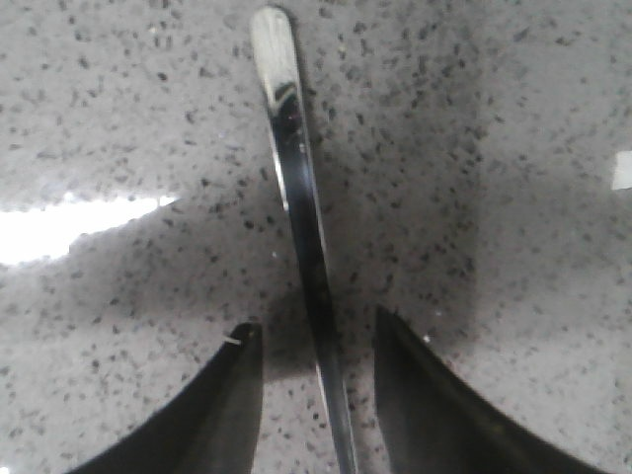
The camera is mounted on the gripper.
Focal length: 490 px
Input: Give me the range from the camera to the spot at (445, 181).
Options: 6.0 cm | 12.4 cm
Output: 12.4 cm
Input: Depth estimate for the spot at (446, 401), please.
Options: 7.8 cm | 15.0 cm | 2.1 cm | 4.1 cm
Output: 7.8 cm
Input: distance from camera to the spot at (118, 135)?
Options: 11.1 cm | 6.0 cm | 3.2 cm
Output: 11.1 cm
